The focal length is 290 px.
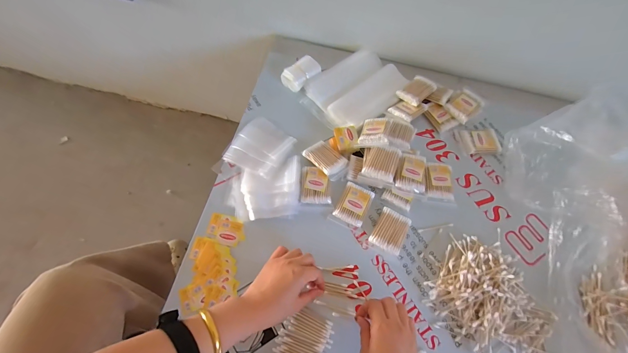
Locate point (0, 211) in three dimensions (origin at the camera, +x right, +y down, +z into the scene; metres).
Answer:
(-1.002, 0.112, 0.923)

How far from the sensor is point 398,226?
0.52 metres

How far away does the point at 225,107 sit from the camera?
3.509 ft

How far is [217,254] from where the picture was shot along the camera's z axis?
1.623 ft

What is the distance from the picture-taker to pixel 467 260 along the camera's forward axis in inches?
19.24

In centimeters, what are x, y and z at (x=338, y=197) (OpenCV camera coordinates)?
(4.7, 3.9, 54.6)

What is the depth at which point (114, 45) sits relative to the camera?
3.198 feet

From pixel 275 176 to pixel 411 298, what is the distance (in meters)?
0.32

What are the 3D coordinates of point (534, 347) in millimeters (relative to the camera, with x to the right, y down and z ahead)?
(351, 273, 460)

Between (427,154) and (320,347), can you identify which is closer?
(320,347)

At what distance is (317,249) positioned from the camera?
20.13 inches

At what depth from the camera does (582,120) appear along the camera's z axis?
500 mm

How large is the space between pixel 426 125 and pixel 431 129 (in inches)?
0.58

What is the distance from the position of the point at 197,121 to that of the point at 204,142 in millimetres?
101

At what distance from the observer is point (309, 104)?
63.5cm

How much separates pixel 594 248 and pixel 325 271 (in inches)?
18.17

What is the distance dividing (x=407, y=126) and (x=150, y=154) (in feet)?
2.91

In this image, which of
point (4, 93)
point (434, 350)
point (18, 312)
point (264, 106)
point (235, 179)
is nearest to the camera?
point (18, 312)

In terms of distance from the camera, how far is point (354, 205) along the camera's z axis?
52.5 centimetres

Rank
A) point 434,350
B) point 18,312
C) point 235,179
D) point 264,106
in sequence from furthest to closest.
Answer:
point 264,106, point 235,179, point 434,350, point 18,312

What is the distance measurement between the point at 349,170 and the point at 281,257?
0.689 feet

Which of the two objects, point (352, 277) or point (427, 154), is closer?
point (352, 277)
